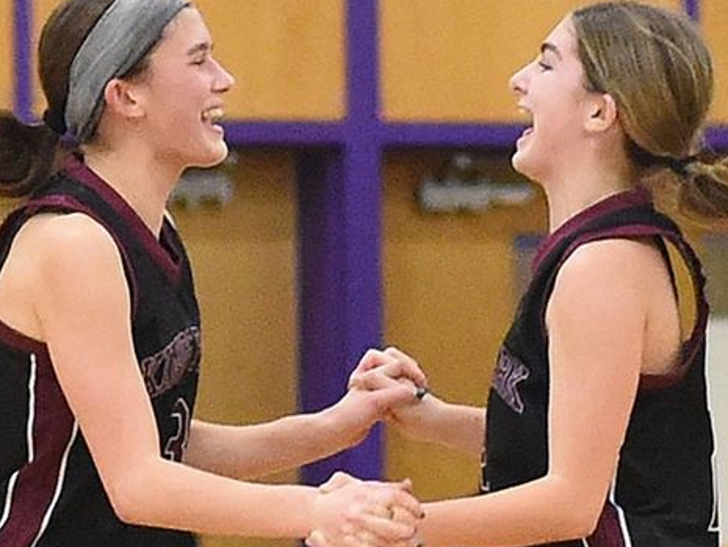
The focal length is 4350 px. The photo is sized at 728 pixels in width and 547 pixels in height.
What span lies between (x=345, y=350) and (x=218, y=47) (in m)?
0.81

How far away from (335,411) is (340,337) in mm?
4762

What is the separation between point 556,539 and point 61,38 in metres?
0.86

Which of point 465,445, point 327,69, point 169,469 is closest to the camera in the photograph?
point 169,469

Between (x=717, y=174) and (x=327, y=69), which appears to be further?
(x=327, y=69)

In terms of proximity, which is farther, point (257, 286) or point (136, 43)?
point (257, 286)

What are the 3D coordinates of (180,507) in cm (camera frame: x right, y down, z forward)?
(-20, 26, 486)

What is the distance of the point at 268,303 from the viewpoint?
36.5 feet

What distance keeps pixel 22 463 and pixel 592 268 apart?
2.25 ft

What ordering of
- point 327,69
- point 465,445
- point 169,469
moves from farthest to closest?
point 327,69 > point 465,445 > point 169,469

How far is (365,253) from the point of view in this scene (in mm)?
10540

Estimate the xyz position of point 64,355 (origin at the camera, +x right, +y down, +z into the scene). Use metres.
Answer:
(-0.33, 0.09, 4.81)

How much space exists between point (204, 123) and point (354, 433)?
0.72 metres

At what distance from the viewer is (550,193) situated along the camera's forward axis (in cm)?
538

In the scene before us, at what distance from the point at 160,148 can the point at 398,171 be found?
5939 millimetres

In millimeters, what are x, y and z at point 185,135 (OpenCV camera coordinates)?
(-215, -166, 5246)

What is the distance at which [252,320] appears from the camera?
36.5ft

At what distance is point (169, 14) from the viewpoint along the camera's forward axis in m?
5.24

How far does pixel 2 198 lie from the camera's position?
5.26 meters

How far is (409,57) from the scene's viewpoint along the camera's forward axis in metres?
10.5

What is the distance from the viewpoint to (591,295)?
493 cm

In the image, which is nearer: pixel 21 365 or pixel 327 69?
pixel 21 365

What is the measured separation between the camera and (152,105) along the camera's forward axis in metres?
5.20
